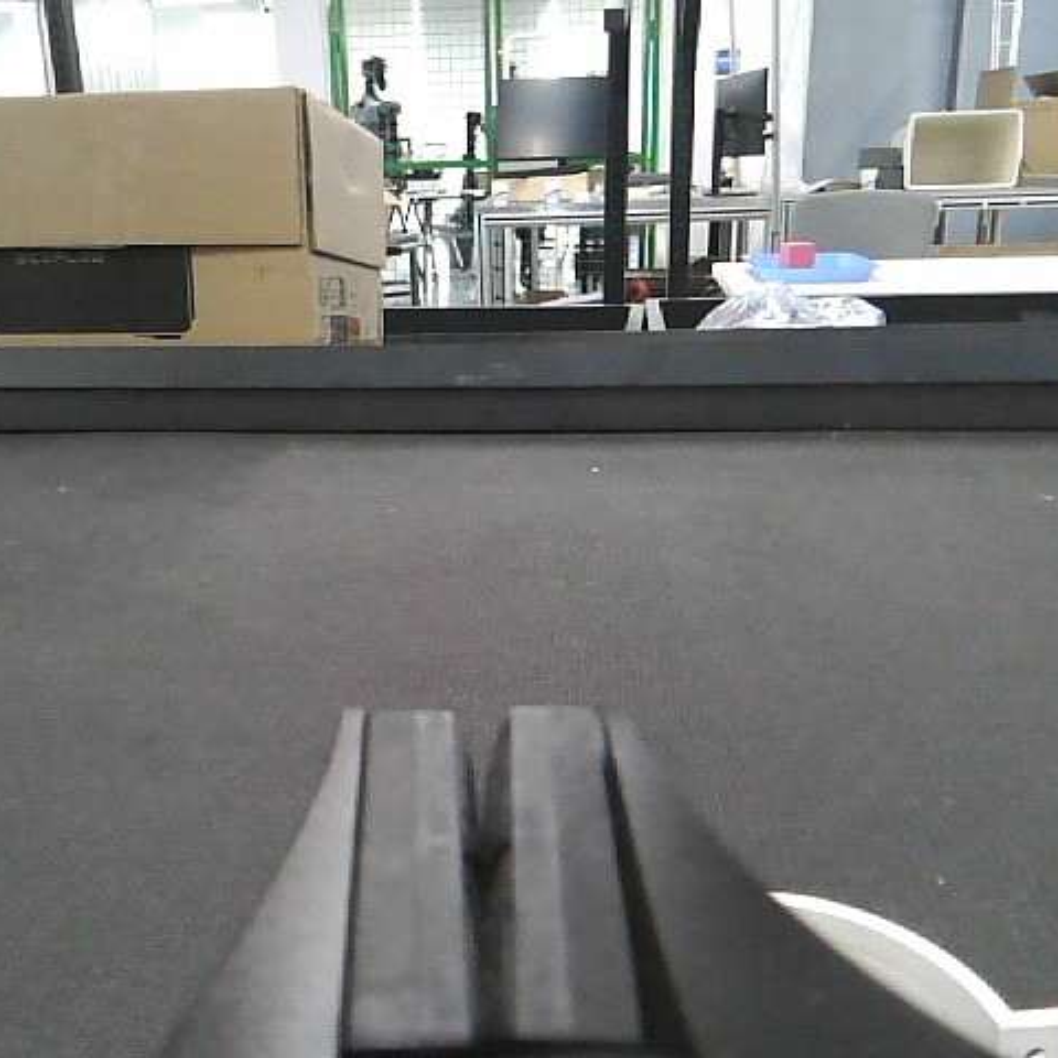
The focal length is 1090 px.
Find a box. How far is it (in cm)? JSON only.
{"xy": [195, 219], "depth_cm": 94.7}
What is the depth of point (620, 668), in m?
0.513
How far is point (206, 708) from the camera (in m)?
0.494
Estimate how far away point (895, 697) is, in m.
0.478
